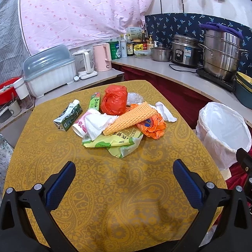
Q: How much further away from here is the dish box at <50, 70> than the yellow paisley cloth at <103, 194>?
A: That's about 381 mm.
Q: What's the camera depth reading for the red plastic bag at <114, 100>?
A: Approximately 335 mm.
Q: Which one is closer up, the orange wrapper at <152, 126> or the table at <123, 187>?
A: The table sits closer.
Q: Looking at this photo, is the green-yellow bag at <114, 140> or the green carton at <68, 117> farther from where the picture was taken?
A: The farther one is the green carton.
